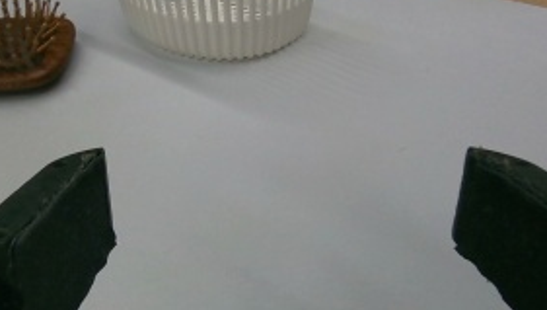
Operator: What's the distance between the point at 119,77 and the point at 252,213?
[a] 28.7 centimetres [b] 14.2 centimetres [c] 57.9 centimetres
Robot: b
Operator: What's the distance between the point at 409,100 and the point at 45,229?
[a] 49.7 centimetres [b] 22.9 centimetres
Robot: b
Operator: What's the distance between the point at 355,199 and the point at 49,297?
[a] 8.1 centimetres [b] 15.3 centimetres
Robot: b
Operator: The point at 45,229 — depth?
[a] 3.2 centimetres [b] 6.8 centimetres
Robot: b
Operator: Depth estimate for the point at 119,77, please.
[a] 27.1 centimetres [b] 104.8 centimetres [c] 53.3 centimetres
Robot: a
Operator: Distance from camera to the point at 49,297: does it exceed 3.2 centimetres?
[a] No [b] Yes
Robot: b
